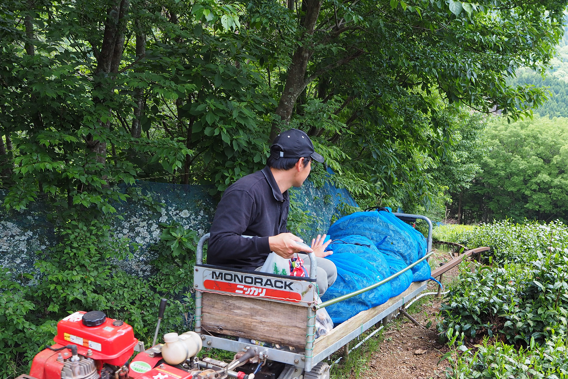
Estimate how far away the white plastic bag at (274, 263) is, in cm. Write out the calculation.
Opposite edges: (257, 269), (290, 273)
Physical span ≈ 21.9 cm
Span in pixels = √((290 - 257)² + (273 - 269)²) = 33 px
Focal length ≈ 460 px
Distance from the camera = focal length · physical span / span in pixels = 460 · 21.9 / 33 = 305.3 cm
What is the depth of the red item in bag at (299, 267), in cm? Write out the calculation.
Opposite edges: (298, 254), (298, 276)
Physical span ≈ 15.5 cm
Span in pixels = 276 - 254 = 22 px
Distance from the camera = focal length · physical span / span in pixels = 460 · 15.5 / 22 = 324.1 cm
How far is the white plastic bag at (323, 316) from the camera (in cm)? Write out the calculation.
Opposite edges: (316, 295), (318, 337)
Physical span ≈ 30.2 cm
Span in pixels = √((318 - 316)² + (337 - 295)²) = 42 px
Distance from the camera = focal length · physical span / span in pixels = 460 · 30.2 / 42 = 330.8 cm
